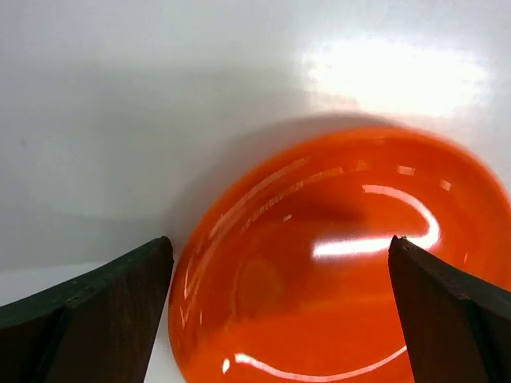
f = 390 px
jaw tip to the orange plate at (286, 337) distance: 4.7 centimeters
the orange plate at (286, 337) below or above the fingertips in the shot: below
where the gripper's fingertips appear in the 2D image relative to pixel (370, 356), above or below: above
